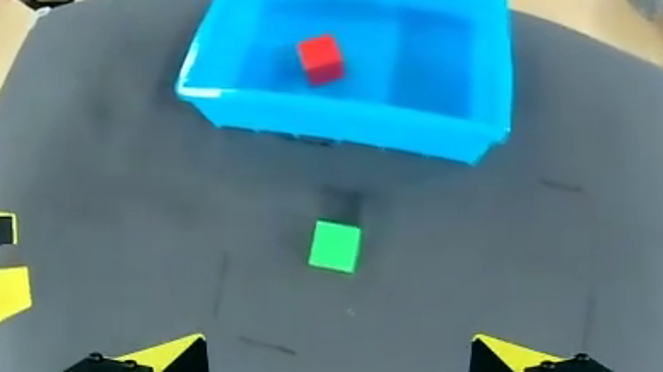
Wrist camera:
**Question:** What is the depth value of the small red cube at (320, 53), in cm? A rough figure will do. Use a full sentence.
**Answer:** Measured from the camera, the small red cube at (320, 53) is 26 centimeters away.

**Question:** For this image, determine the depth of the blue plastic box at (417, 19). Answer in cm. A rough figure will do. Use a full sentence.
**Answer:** The distance between the lens and the blue plastic box at (417, 19) is 30 centimeters.

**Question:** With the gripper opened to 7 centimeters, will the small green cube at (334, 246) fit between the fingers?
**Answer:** Yep.

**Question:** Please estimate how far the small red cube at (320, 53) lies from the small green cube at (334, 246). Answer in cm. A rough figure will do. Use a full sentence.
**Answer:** distance from the small red cube at (320, 53) to the small green cube at (334, 246) is roughly 15 centimeters

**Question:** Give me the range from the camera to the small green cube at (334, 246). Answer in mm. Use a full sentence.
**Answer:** Looking through the camera, the small green cube at (334, 246) is about 239 millimeters away.

